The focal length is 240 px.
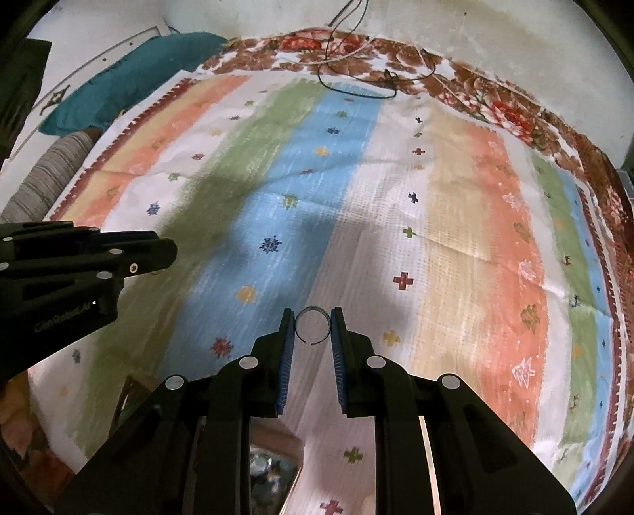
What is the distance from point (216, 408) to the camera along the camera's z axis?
0.176 feet

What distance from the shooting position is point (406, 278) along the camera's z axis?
0.232m

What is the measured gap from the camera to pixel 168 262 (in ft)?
0.420

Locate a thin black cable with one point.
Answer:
(366, 97)

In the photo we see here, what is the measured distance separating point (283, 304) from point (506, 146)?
0.564m

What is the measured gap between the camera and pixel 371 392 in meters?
0.065

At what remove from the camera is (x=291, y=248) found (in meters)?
0.252

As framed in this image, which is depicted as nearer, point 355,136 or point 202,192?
point 202,192

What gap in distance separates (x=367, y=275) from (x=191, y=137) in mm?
383

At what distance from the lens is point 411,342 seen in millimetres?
203

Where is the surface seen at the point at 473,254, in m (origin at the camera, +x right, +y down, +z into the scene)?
(0.187, -0.005, 0.247)

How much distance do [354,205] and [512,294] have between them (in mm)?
228

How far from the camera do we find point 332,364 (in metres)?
0.196

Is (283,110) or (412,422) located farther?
(283,110)

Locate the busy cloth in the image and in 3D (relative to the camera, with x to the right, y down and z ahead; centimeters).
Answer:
(456,198), at (19.2, -8.3, 28.9)

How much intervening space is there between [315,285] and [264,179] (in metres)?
0.161

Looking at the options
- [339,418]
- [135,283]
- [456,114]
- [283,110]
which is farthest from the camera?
[456,114]

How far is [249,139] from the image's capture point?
1.138ft

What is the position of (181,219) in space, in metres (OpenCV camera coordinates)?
(-0.170, -0.050, 0.271)
